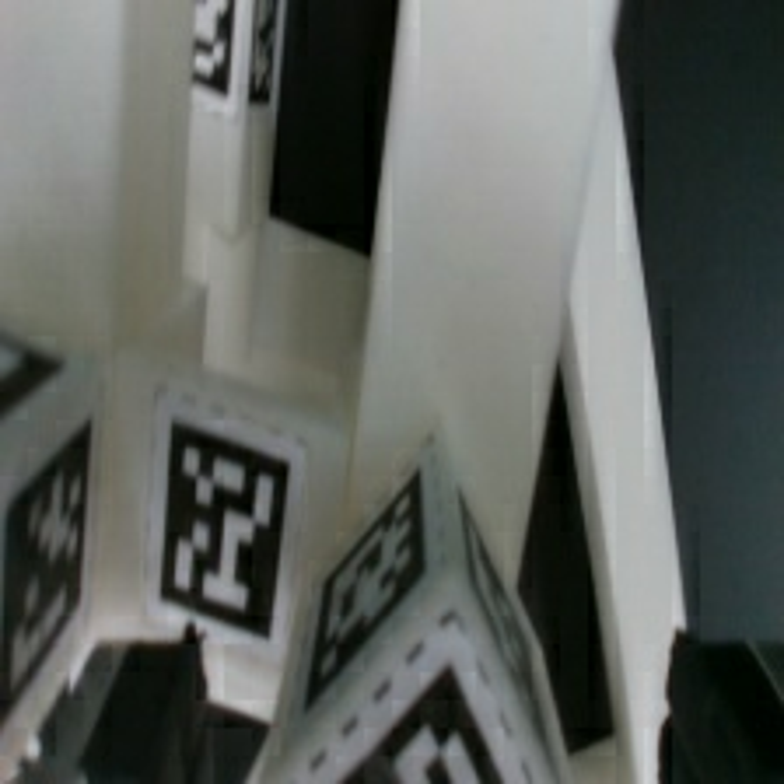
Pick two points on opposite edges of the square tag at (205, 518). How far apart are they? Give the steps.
Physical span: about 2.5 cm
Edge pixels: (151, 513), (294, 528)
Span in pixels = sqrt((294 - 151)^2 + (528 - 513)^2) = 144 px
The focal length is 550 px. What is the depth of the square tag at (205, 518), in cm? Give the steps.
Distance from the camera = focal length * physical span / span in pixels = 550 * 2.5 / 144 = 9.5 cm
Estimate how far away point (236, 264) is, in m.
0.170
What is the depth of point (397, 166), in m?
0.086
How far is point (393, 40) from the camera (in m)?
0.179
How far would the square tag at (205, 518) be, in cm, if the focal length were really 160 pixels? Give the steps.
Distance from the camera = focal length * physical span / span in pixels = 160 * 2.5 / 144 = 2.8 cm
